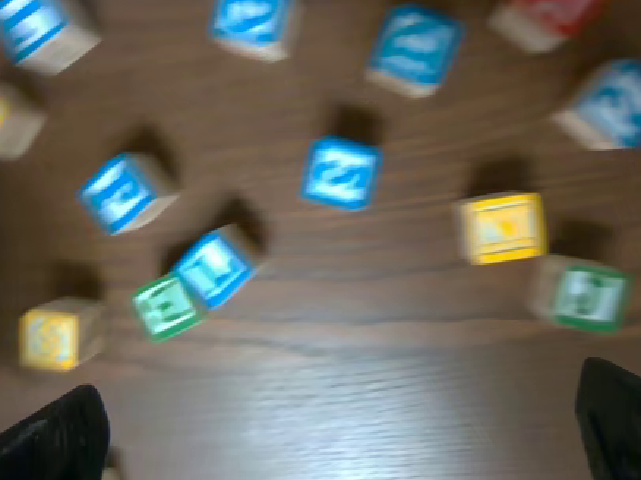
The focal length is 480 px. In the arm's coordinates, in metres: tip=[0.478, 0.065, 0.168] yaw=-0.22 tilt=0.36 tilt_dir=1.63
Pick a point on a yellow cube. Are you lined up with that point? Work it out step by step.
Yellow cube: at (501, 218)
Where the gripper would land: (360, 276)
Error right in the image ≈ 0.068 m
Error up in the image ≈ 0.034 m
Image right, in the arm's axes = (cos(yaw), sin(yaw)) = (cos(-0.22), sin(-0.22)) = (0.976, -0.218)
Image up, in the arm's axes = (-sin(yaw), cos(yaw)) = (0.218, 0.976)
Move = error right × image right + error up × image up = 0.068 × (0.976, -0.218) + 0.034 × (0.218, 0.976) = (0.074, 0.018) m
New position = tip + move = (0.478, 0.065) + (0.074, 0.018) = (0.552, 0.083) m
Distance to move = √(0.074² + 0.018²) = 0.076 m
Lined up (within 0.02 m)? 0.076 ≥ 0.02, so no
